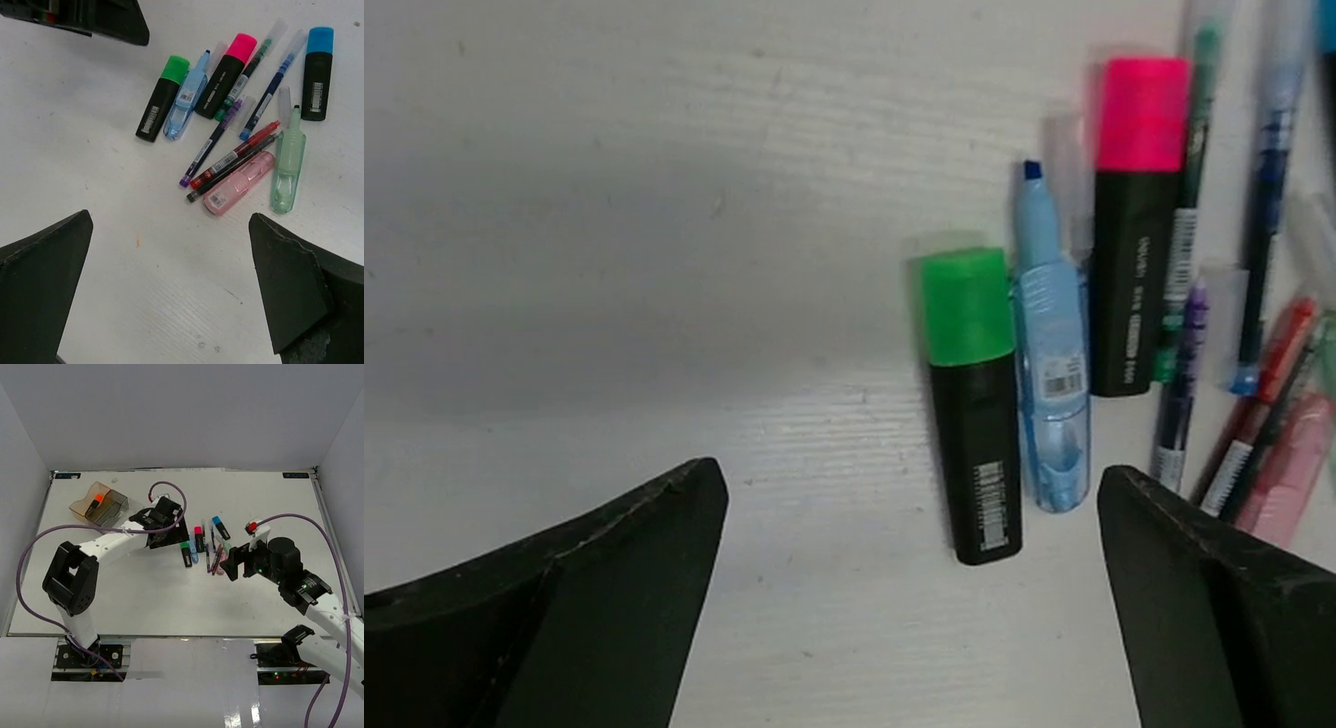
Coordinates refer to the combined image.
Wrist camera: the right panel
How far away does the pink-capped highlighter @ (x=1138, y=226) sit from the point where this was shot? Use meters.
About 0.222 m

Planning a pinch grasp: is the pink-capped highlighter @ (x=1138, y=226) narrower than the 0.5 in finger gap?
No

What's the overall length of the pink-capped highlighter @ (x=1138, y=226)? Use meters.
About 0.104 m

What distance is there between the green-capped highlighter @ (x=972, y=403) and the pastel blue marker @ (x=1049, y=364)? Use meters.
About 0.028 m

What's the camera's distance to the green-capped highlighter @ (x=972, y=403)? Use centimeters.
About 22.3 cm

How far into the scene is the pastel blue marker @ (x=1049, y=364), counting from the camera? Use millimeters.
About 228 mm

